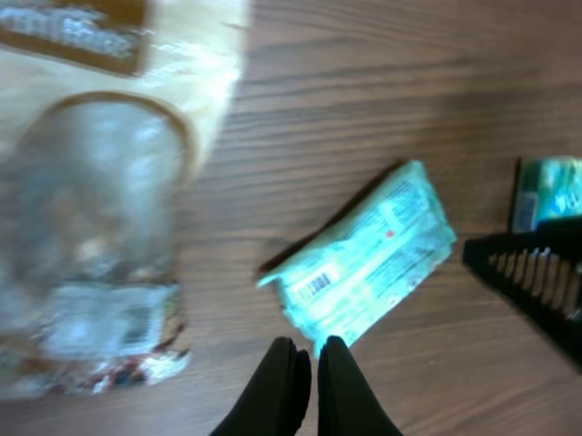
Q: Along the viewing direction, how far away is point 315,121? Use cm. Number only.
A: 24.5
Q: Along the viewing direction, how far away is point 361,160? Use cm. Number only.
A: 26.1
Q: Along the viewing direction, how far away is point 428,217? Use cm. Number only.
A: 25.4
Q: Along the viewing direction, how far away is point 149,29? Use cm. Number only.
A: 18.5
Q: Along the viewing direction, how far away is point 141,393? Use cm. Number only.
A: 23.6
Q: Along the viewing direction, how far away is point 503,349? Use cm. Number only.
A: 34.5
